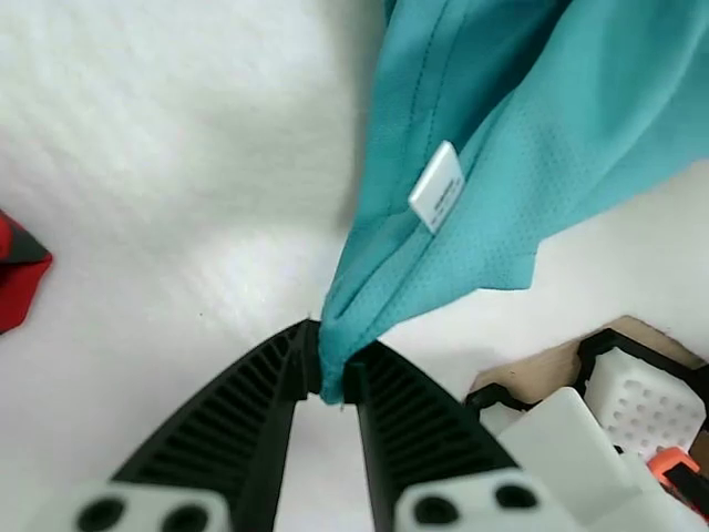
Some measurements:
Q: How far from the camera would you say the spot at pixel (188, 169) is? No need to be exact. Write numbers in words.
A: one hundred fifty-four millimetres
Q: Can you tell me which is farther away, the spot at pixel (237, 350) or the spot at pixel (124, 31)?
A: the spot at pixel (237, 350)
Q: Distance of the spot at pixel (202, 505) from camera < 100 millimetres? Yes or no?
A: yes
